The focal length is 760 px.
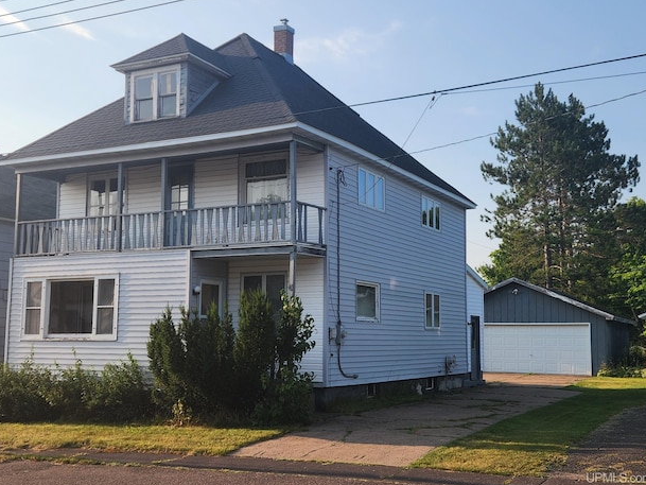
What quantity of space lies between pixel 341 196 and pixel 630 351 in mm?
25853

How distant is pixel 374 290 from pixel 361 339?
1545mm

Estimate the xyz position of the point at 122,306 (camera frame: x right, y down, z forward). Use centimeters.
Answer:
(-461, 146, 1744)

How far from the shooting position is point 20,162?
18967 millimetres

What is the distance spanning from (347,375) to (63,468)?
26.2 feet

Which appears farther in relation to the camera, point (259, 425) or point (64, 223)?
point (64, 223)

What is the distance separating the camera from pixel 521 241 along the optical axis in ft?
149

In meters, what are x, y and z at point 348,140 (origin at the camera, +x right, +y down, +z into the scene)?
(0.60, -2.39, 17.82)

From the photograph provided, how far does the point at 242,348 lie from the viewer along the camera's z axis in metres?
14.1

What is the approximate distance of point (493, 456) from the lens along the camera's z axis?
10780 mm

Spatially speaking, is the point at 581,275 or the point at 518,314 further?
the point at 581,275

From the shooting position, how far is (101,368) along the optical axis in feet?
57.0

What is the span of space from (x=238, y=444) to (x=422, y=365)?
10492 mm

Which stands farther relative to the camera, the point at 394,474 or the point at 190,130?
the point at 190,130

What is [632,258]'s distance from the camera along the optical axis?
4628 cm

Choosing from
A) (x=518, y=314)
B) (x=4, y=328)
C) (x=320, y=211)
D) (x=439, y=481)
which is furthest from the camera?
(x=518, y=314)

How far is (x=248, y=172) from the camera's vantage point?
60.3ft

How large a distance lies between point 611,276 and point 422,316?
27.0 m

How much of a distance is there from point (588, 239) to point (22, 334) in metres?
34.5

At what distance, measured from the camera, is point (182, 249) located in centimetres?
1702

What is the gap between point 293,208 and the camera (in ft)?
52.5

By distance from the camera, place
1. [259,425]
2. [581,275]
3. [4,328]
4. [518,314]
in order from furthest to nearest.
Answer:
[581,275]
[518,314]
[4,328]
[259,425]

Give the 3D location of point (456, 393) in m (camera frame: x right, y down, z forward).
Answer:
(3.97, 4.47, 22.58)
